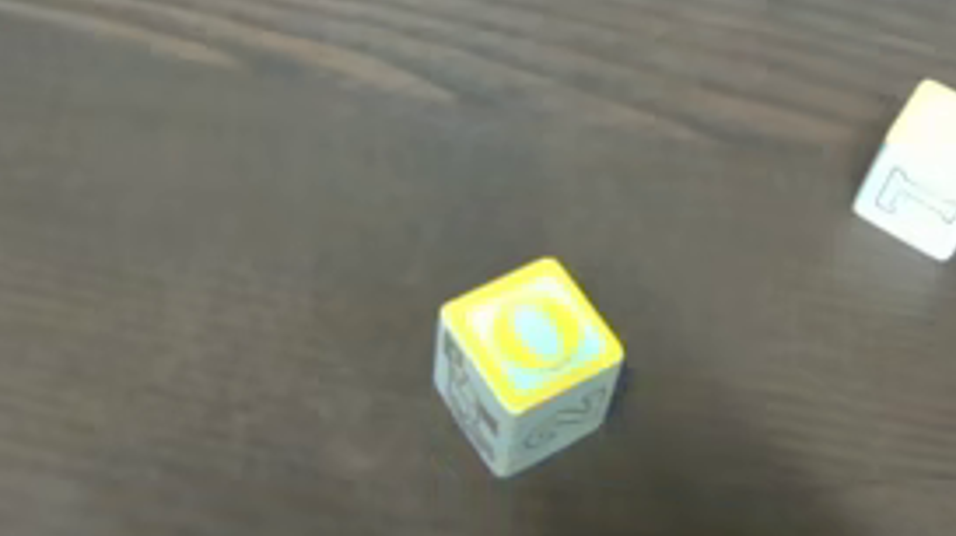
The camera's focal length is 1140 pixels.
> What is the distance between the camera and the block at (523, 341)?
9.4 in
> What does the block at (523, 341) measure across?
1.5 in
